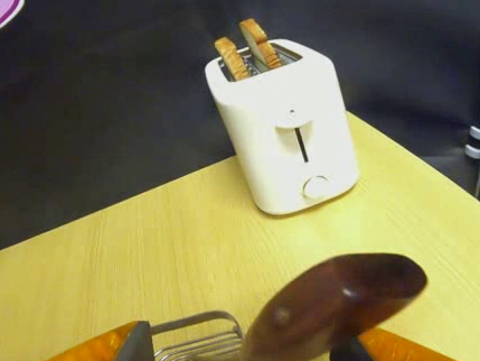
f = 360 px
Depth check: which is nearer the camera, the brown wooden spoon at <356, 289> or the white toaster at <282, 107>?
The brown wooden spoon is in front.
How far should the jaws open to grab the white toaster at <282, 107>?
Roughly 11.4 centimeters.
